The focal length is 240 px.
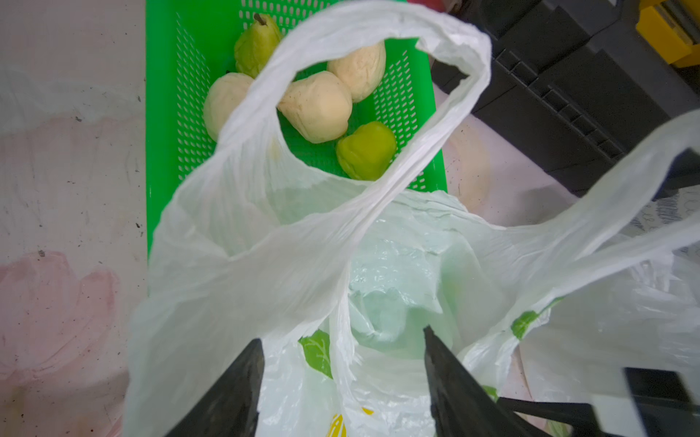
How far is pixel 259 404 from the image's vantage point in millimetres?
154

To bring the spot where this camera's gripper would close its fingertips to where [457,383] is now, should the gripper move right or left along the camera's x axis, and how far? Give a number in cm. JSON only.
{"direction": "right", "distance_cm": 3.2}

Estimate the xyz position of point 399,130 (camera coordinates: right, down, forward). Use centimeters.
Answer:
(6.7, -9.6, 30.5)

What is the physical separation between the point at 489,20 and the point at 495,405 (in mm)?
368

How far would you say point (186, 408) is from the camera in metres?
0.129

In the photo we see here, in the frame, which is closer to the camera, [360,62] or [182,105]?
[182,105]

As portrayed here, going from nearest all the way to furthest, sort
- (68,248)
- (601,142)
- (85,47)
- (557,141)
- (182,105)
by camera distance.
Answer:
1. (182,105)
2. (68,248)
3. (85,47)
4. (601,142)
5. (557,141)

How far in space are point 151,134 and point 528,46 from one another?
398 millimetres

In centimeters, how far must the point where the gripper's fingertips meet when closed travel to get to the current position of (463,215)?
17.0

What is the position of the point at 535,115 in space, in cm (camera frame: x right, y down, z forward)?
(27.6, -13.2, 35.6)

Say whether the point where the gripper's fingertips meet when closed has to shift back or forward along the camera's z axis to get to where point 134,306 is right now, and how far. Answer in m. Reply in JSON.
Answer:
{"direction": "forward", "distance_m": 0.150}

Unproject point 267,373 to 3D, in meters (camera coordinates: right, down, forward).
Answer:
(-0.047, 0.091, 0.148)

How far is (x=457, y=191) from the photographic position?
0.386 meters

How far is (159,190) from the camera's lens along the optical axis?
184 mm

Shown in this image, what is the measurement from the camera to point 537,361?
0.359 metres

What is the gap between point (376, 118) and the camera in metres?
0.342

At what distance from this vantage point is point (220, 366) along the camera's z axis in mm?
133

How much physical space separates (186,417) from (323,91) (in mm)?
262

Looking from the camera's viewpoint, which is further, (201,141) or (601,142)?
(601,142)

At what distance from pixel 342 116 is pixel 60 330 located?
0.333 meters

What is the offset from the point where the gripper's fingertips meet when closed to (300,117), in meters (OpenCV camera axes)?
(-0.049, -0.148, 0.174)

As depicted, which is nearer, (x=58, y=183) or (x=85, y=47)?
(x=58, y=183)

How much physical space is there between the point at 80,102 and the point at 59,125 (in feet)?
0.094

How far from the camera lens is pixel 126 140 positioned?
0.260m

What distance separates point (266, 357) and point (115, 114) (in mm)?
292

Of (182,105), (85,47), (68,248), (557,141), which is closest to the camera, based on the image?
(182,105)

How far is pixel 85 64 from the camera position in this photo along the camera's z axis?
257 millimetres
